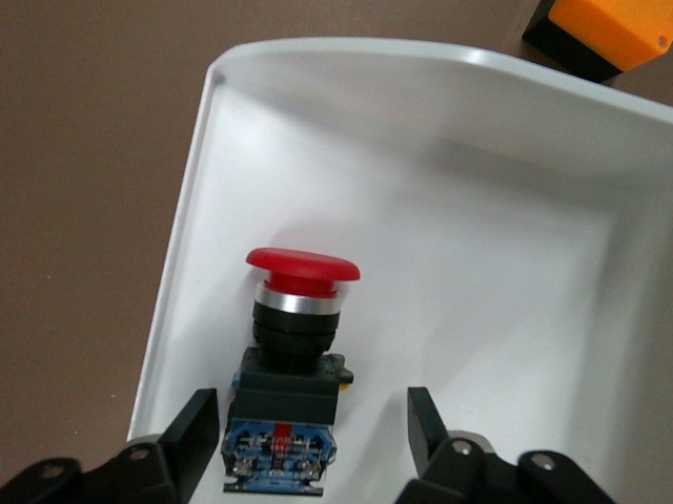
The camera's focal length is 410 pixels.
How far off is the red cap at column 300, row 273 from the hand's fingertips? My estimate: 2.6 inches.
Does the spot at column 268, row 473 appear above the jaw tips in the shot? No.
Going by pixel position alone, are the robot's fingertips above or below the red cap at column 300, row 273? The robot's fingertips appear below the red cap at column 300, row 273 in the image.
